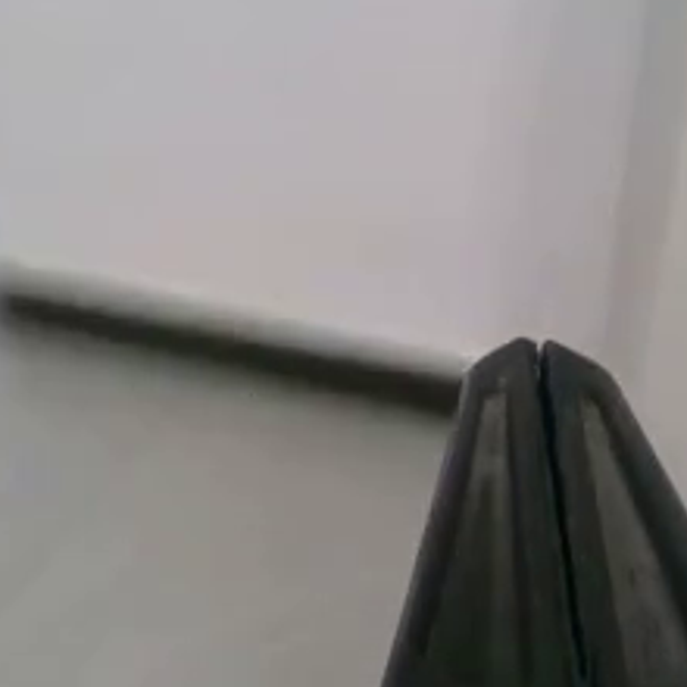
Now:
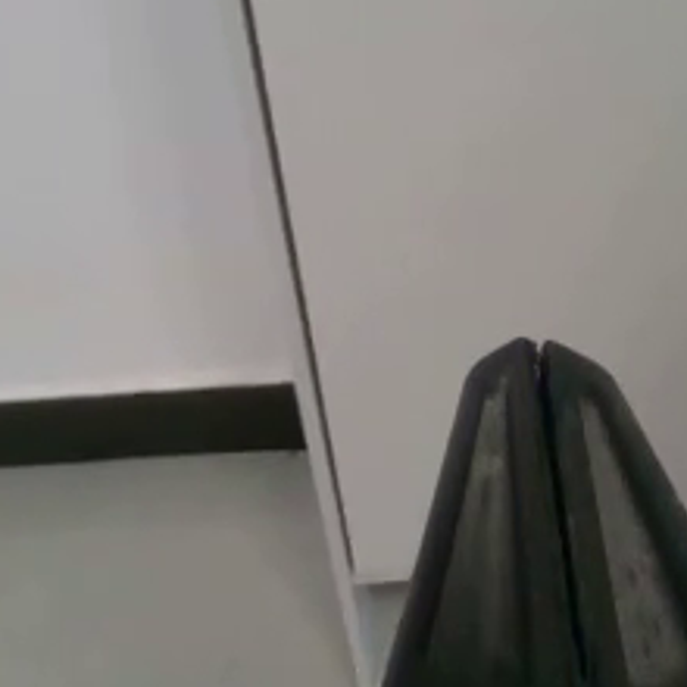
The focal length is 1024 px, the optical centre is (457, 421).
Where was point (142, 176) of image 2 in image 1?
[502, 184]
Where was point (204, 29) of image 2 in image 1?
[593, 75]
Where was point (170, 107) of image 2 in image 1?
[544, 133]
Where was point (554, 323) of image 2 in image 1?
out of view
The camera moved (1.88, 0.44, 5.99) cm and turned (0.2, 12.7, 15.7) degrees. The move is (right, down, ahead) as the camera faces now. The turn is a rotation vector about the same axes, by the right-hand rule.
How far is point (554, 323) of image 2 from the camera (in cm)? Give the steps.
In image 1: out of view, so can't triangulate
Depth by eye ≈ 34.9 cm
